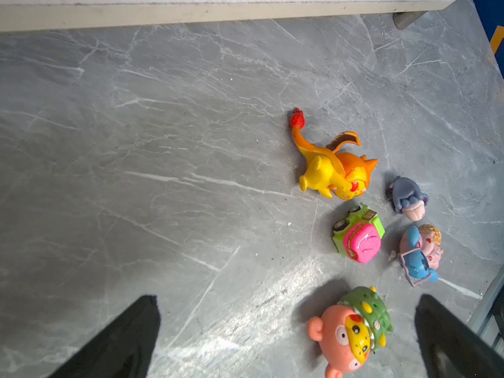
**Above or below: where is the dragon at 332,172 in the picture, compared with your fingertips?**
The dragon at 332,172 appears above the fingertips in the picture.

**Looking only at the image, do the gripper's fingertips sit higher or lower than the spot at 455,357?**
The gripper's fingertips are higher in the image.

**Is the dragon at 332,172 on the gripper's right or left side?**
Right.

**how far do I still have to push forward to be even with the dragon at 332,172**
The dragon at 332,172: 12.4 cm.

